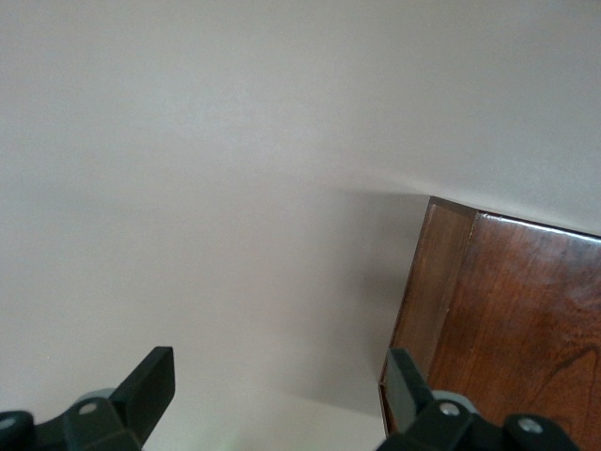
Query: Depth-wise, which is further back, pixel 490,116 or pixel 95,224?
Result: Out of pixel 490,116 and pixel 95,224, the one further from the camera is pixel 95,224.
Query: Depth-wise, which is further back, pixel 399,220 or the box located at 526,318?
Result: Out of pixel 399,220 and the box located at 526,318, the one further from the camera is pixel 399,220.
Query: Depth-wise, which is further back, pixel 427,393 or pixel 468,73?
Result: Out of pixel 427,393 and pixel 468,73, the one further from the camera is pixel 468,73.
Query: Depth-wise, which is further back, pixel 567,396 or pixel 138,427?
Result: Out of pixel 567,396 and pixel 138,427, the one further from the camera is pixel 567,396.
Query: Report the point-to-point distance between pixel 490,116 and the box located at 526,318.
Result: The estimated distance from the box located at 526,318 to pixel 490,116 is 321 mm.
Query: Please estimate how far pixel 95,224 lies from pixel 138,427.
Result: Pixel 95,224 and pixel 138,427 sit about 625 mm from each other.
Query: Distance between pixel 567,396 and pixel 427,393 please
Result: The direct distance between pixel 567,396 and pixel 427,393 works out to 398 mm.
